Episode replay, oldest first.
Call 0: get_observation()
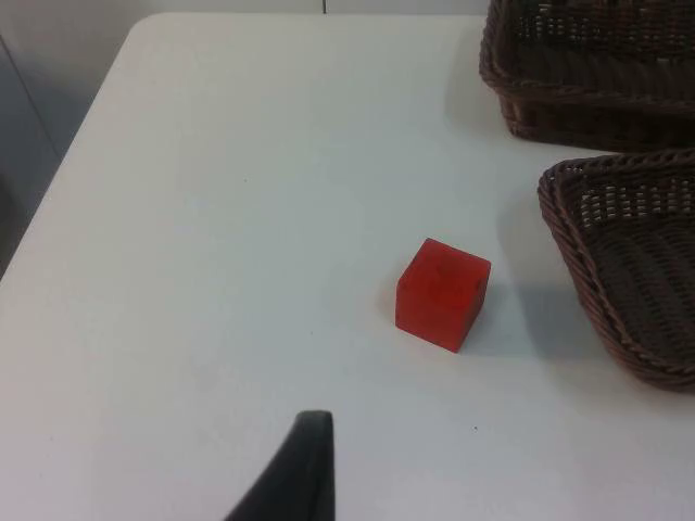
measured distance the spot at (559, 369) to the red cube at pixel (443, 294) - 96mm.
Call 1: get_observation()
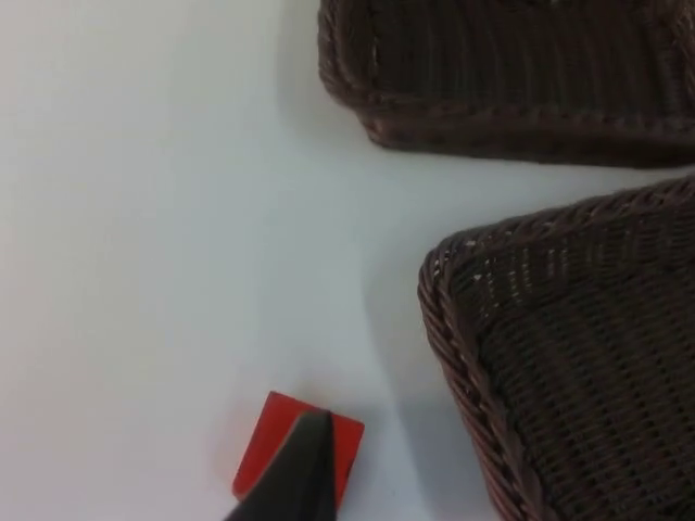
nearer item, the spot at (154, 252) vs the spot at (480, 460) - The spot at (480, 460).
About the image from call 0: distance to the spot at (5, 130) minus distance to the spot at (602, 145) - 317mm.
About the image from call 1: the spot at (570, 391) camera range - 368mm.
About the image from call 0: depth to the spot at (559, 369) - 451mm.
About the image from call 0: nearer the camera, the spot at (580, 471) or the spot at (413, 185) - The spot at (580, 471).
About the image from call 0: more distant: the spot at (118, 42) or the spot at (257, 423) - The spot at (118, 42).
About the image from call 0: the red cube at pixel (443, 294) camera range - 434mm.
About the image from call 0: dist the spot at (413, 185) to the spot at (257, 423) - 250mm.
